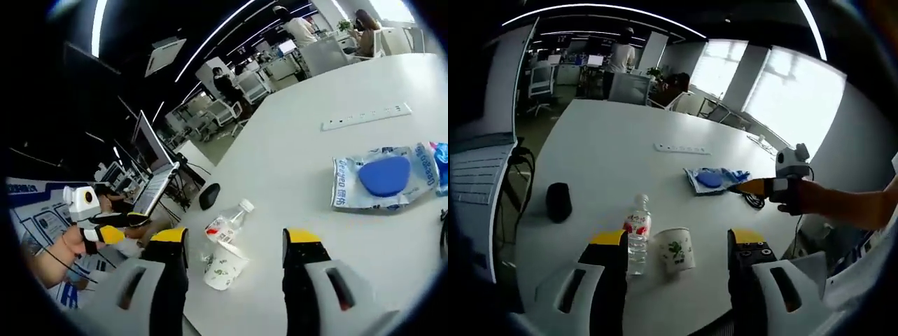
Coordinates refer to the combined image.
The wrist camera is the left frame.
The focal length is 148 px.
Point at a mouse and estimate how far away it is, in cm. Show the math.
Location: (209, 195)
Endpoints: (200, 205), (219, 186)
Span in the image = √((219 - 200)² + (205 - 186)²) = 27 px
True span ≈ 8.8 cm
Distance = focal length × true span / span in the image = 148 × 8.8 / 27 = 48.2 cm
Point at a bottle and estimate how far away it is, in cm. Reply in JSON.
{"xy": [227, 222], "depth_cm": 28.0}
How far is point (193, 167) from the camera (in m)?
1.994
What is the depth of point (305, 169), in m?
0.305
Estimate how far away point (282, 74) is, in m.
4.302
